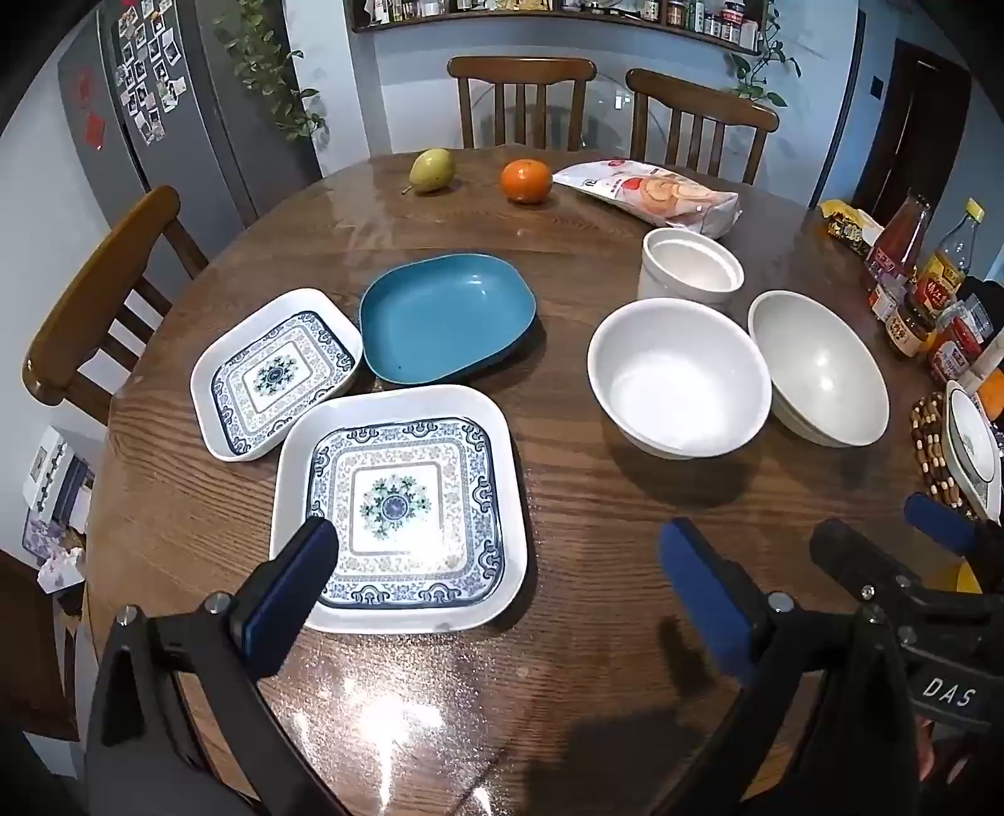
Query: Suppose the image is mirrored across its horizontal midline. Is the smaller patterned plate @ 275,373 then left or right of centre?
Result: Left
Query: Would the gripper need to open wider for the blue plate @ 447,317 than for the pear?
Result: Yes
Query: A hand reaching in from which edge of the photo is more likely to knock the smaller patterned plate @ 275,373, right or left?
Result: Left
